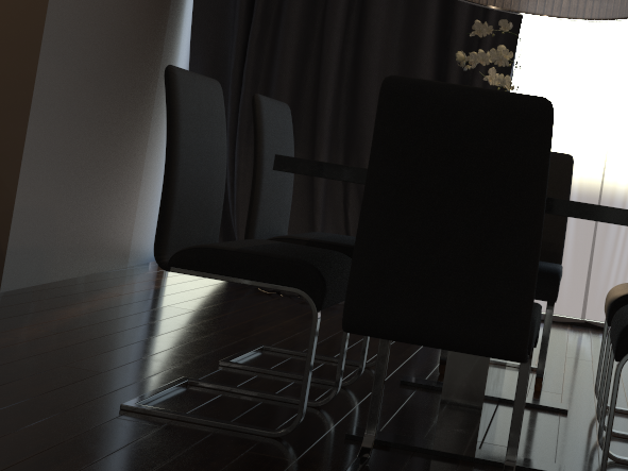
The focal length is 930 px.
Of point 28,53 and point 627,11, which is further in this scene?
point 28,53

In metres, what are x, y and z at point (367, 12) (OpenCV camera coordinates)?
(0.31, -1.32, 5.51)

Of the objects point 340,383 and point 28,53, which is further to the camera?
point 28,53

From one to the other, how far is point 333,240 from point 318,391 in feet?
1.71

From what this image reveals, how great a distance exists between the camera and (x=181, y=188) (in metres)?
2.76

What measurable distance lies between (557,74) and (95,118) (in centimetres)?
266

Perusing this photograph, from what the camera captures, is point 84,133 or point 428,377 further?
point 84,133

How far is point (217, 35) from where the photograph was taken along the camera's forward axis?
19.1 ft

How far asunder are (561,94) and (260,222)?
2805mm

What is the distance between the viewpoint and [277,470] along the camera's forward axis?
2.38 meters

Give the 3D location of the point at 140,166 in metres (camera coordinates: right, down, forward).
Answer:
(-0.95, -0.40, 5.54)

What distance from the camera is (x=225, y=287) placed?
5324 mm

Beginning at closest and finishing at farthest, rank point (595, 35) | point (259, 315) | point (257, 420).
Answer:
point (257, 420) → point (259, 315) → point (595, 35)

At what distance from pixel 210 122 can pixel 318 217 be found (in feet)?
8.52

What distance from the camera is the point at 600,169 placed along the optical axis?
5505mm

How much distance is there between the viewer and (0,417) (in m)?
2.59

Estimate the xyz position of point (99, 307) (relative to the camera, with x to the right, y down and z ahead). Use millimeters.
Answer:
(-890, 299, 4257)

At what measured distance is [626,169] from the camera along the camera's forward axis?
546cm

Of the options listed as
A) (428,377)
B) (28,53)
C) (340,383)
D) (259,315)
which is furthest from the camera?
(259,315)

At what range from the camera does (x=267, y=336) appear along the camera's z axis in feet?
13.4

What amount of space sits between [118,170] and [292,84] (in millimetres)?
1091

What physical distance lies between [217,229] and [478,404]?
3.31 feet

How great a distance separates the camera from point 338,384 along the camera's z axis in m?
2.98
